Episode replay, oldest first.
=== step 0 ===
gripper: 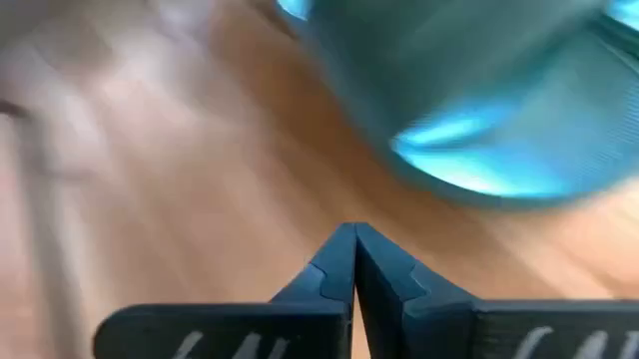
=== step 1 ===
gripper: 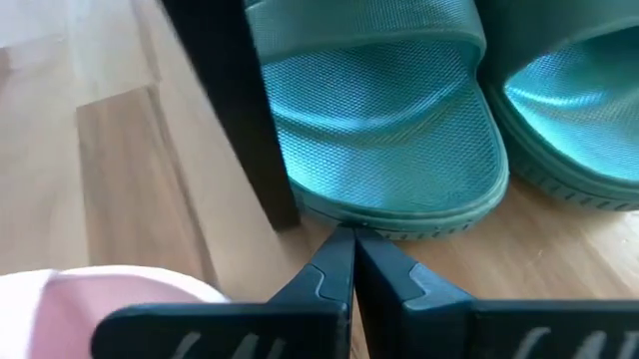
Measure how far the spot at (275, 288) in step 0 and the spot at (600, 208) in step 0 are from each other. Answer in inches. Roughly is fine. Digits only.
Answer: 6
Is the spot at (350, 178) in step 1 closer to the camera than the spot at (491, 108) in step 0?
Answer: Yes.
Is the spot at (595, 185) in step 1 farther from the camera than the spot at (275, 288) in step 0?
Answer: No.
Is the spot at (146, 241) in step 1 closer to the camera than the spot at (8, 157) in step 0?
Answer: Yes.
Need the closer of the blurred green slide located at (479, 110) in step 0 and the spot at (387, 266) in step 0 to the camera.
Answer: spot at (387, 266) in step 0
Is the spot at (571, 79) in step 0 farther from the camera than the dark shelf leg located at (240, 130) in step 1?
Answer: Yes.
